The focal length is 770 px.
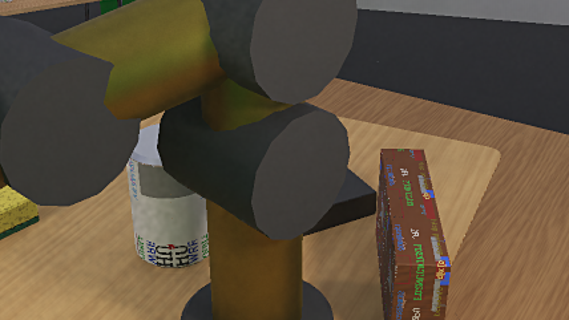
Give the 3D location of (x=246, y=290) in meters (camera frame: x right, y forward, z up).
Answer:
(-0.026, 0.525, -0.088)

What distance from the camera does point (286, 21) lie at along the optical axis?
420 millimetres

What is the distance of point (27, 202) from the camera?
2.385 feet

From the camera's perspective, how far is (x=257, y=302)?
1.736 ft

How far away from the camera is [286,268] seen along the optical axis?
526 millimetres

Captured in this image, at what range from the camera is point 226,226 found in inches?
19.88

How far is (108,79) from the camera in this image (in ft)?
1.388

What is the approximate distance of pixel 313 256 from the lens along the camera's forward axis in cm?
69.5

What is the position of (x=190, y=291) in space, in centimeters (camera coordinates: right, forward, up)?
(-7.9, 65.4, -11.0)

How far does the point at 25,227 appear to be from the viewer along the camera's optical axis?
737 millimetres

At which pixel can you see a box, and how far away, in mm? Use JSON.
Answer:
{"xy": [411, 258], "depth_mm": 542}

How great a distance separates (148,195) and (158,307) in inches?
3.60
